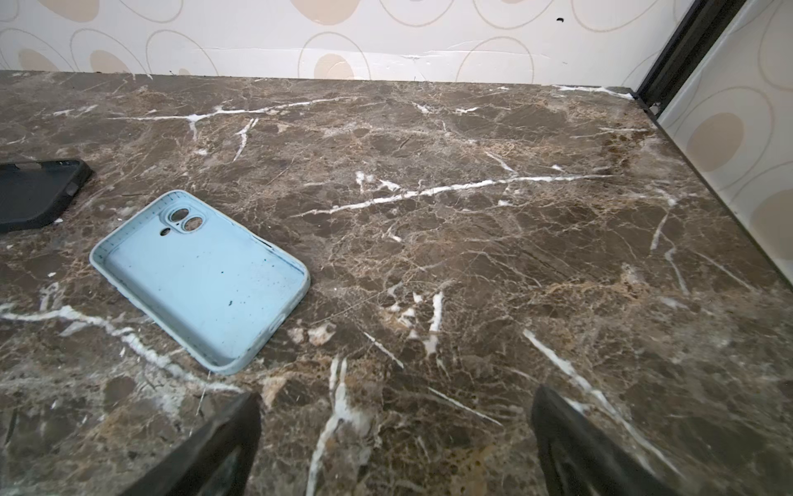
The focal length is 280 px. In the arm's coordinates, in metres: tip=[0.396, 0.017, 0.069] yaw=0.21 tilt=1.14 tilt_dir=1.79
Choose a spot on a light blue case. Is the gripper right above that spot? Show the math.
Light blue case: at (213, 281)
Spot straight below the gripper: (395, 429)
Gap right in the image ≈ -0.122 m
Gap up in the image ≈ 0.079 m
Image right, in the arm's axes = (cos(yaw), sin(yaw)) = (cos(0.21), sin(0.21)) = (0.978, 0.208)
Image up, in the arm's axes = (-sin(yaw), cos(yaw)) = (-0.208, 0.978)
Move = gap right × image right + gap up × image up = -0.122 × (0.978, 0.208) + 0.079 × (-0.208, 0.978) = (-0.136, 0.052) m
Goal = tip + move = (0.396, 0.017) + (-0.136, 0.052) = (0.260, 0.069) m
Distance to move = √((-0.136)² + 0.052²) = 0.146 m
Lined up (within 0.02 m)? 0.146 ≥ 0.02, so no
